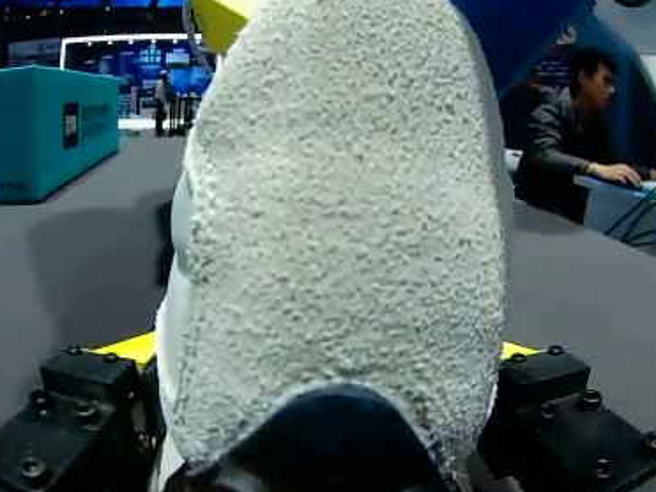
Q1. Does the camera see point <41, 2> at a greater distance than point <605, 78>? Yes or no?
A1. yes

Q2. What's the depth of point <582, 445> in this frame in inches?
A2. 1.9 inches

Q3. So is point <114, 246> further from the camera than 5 inches, would you say? Yes or no?
A3. yes

